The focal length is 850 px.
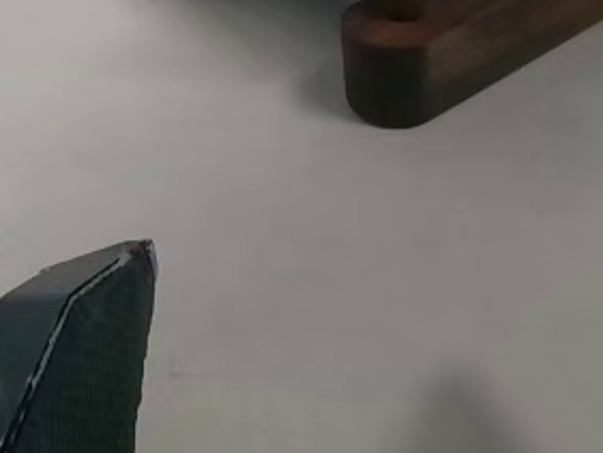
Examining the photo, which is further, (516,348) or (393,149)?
(393,149)

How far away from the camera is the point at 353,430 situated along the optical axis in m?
0.12

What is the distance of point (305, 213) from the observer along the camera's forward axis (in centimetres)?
16.2

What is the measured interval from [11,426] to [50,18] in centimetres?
18.6

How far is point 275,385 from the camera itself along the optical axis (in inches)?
5.18

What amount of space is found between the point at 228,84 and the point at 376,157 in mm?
45

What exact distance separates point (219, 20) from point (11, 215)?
8.2 cm

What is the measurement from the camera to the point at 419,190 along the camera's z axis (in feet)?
0.54

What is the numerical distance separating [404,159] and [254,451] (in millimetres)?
73

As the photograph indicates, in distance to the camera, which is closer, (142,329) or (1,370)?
(1,370)

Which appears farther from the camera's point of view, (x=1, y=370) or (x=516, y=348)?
(x=516, y=348)

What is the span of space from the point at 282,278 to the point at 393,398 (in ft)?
0.10

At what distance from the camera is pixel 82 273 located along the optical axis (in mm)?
90

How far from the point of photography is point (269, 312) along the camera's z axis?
143 mm

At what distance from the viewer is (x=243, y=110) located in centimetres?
18.9

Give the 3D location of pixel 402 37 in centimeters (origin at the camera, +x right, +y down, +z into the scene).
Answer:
(2.0, -3.8, 17.0)

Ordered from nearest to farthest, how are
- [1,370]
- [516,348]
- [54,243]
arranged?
[1,370]
[516,348]
[54,243]

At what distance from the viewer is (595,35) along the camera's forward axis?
0.20 meters

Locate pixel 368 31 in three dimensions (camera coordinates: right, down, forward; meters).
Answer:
(0.014, -0.040, 0.172)

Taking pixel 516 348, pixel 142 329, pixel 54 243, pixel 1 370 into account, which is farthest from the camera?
pixel 54 243

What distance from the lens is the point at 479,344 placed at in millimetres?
134

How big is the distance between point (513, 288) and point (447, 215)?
0.02 meters

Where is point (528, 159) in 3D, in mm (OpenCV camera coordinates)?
(45, -13, 168)
